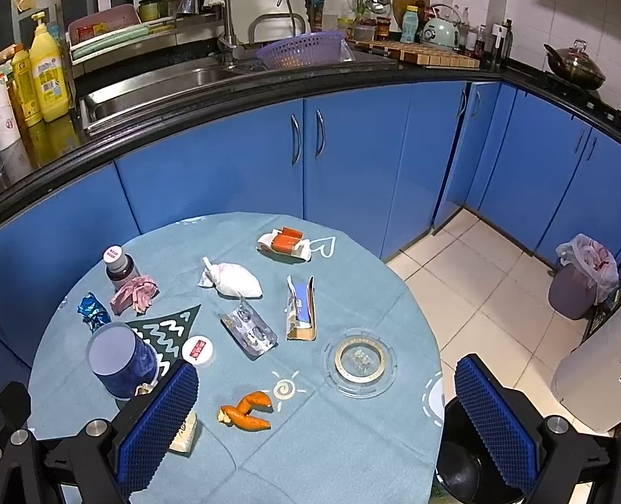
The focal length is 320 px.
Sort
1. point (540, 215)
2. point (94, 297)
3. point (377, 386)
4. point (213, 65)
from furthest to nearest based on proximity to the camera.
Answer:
point (540, 215), point (213, 65), point (94, 297), point (377, 386)

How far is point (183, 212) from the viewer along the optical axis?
55.7cm

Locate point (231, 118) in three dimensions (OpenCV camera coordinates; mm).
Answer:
(-138, -232, 513)

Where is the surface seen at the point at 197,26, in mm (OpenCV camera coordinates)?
(-362, -711, 779)

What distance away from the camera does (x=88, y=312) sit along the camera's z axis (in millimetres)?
355

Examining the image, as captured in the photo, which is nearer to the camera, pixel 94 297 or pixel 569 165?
pixel 94 297

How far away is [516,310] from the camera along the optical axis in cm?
112.3

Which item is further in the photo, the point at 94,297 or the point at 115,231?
the point at 115,231

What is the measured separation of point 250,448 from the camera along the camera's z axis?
0.896ft

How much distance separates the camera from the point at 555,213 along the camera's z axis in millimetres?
1152

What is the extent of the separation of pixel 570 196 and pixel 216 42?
152.0 cm

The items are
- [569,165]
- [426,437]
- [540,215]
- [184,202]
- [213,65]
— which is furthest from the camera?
[540,215]

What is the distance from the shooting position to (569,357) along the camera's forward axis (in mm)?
847

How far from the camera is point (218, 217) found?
0.539 meters

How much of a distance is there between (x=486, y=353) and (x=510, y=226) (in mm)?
752

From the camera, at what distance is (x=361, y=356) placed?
1.151ft

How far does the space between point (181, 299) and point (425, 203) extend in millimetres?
1078

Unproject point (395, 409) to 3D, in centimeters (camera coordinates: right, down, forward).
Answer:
(9.0, 16.7, 30.3)

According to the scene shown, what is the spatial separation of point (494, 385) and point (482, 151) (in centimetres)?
158.1

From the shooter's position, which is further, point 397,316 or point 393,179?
point 393,179

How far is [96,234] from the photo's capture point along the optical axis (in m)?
0.451

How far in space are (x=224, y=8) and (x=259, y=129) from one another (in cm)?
51.6

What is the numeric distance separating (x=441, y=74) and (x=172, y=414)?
3.372 feet
